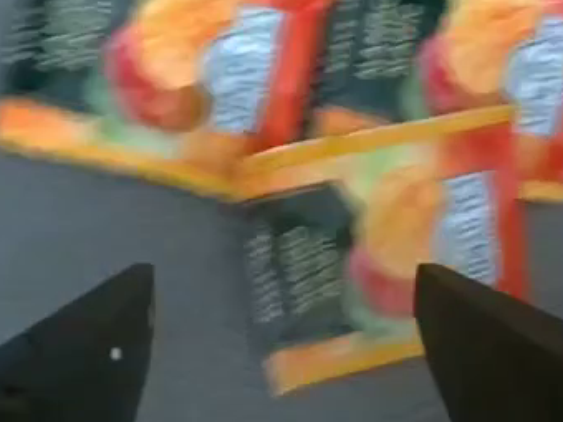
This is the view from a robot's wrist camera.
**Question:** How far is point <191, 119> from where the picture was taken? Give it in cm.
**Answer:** Around 13.5 centimeters

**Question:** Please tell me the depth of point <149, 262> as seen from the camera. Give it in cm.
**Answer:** Around 13.8 centimeters

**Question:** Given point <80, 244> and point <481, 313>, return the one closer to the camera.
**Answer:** Point <481, 313>

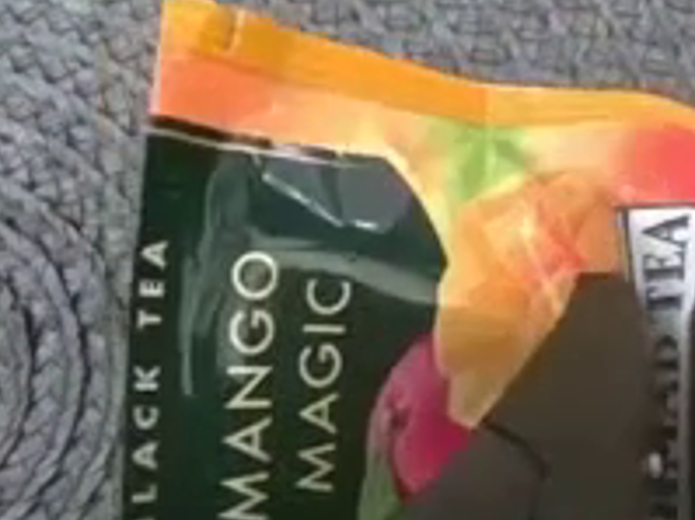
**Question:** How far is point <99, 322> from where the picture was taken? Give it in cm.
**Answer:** Around 10.7 centimeters

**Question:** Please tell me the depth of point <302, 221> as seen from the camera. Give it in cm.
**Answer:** Around 10.6 centimeters

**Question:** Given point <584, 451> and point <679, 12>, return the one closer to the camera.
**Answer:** Point <584, 451>

